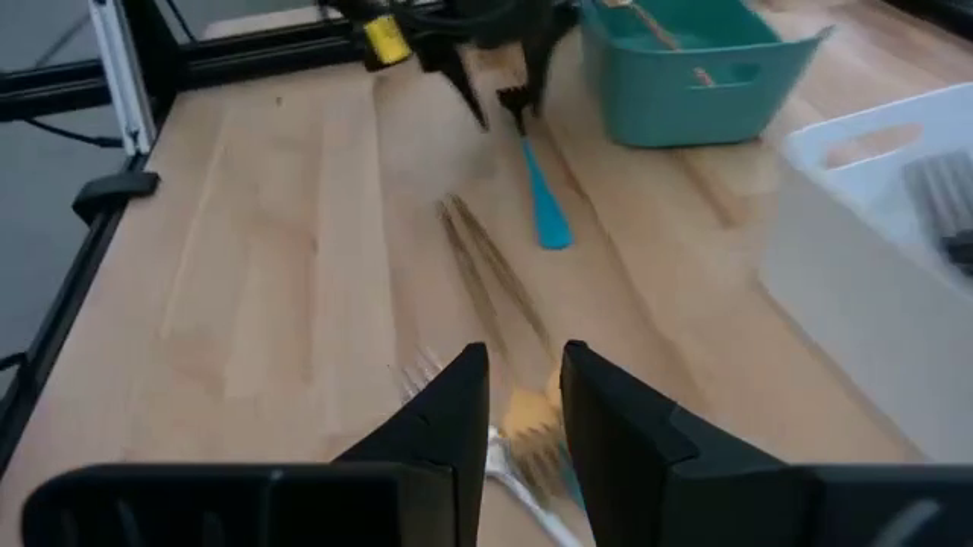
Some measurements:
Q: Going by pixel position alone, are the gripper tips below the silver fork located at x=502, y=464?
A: No.
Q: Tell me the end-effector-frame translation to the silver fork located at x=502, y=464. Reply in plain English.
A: Approximately 3 millimeters left, 98 millimeters down and 79 millimeters forward.
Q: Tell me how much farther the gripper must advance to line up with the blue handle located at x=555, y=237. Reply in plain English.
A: 204 millimeters more.
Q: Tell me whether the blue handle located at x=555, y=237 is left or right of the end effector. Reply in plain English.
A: It's right for the blue handle located at x=555, y=237.
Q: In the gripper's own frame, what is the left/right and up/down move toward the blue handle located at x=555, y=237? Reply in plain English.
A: To center the blue handle located at x=555, y=237 on the tool axis, the gripper moves 34 millimeters right and 30 millimeters down.
